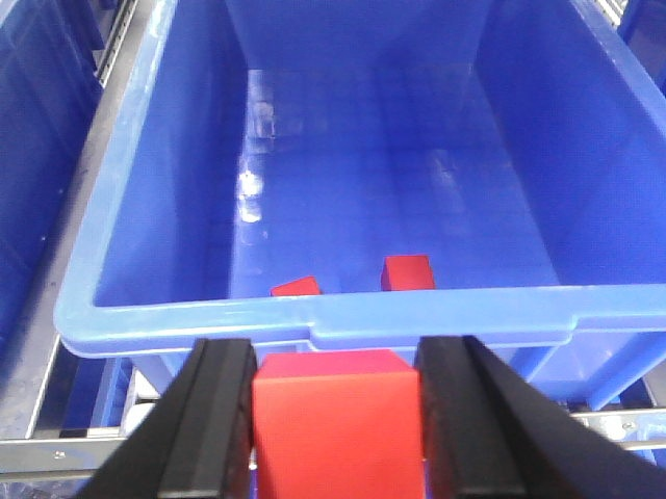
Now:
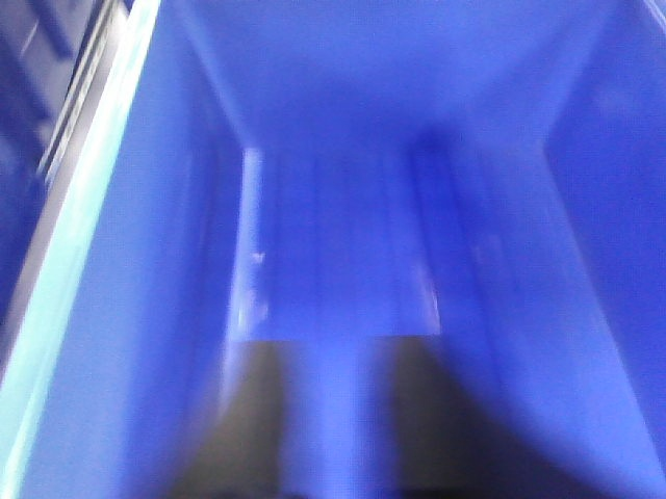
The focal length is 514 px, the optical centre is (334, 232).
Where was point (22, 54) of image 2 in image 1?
out of view
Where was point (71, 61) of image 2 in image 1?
[110, 8]
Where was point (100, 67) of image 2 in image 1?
[133, 13]
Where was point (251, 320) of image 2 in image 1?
[256, 167]
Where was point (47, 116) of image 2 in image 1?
[96, 42]
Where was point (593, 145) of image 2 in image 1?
[501, 43]
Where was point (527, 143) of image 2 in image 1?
[462, 60]
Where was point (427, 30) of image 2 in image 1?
out of view
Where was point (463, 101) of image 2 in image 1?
[412, 23]
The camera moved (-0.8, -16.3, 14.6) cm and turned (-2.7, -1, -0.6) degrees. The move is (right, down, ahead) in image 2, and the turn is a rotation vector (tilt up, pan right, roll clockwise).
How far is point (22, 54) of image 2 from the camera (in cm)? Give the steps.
Same point in image 1: out of view, so can't triangulate
Depth by eye ~ 44.6 cm
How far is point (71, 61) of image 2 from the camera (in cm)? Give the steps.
Same point in image 1: (110, 8)
Lens distortion: small
Corrected for the turn = (110, 8) rotated by (2.7, 1, 0.6) degrees = (118, -22)
Shift in y = -22 - 61 = -83 px
Pixels from centre = -22 - 232 = -254 px
Depth = (focal length * move down - pixels from centre * move ahead) / shift = (514 * (-16.3) - (-254) * 14.6) / (-83) = (-8378.2 - (-3708.4)) / (-83) = -4669.8 / (-83) = 56.3 cm
